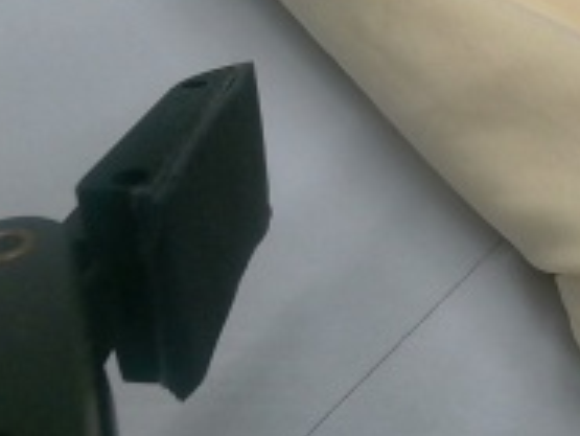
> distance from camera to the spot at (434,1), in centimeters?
Its depth is about 15.0 centimeters.
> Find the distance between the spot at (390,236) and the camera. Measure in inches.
6.5 inches or so.
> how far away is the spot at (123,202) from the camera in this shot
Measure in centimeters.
Roughly 7.9 centimeters from the viewpoint.
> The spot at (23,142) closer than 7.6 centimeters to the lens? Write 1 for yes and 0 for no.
0
